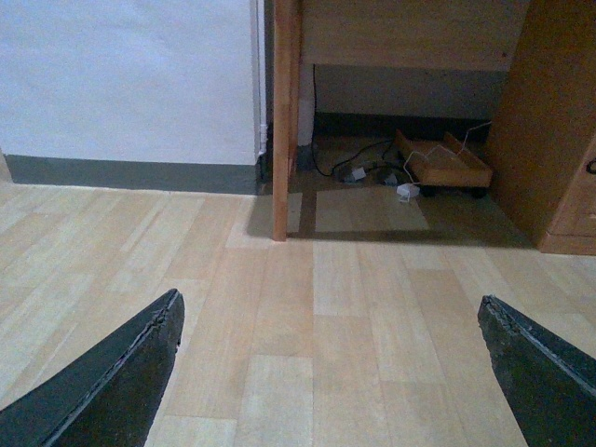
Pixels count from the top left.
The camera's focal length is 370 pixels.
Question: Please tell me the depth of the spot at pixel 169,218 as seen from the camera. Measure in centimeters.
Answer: 114.6

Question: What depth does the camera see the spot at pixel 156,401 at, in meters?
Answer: 0.087

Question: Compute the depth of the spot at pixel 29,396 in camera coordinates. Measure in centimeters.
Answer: 6.4

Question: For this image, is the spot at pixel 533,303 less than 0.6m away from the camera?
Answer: no

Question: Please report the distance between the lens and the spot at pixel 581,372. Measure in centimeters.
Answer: 7.1

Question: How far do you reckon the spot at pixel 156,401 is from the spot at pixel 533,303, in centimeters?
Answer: 98.7

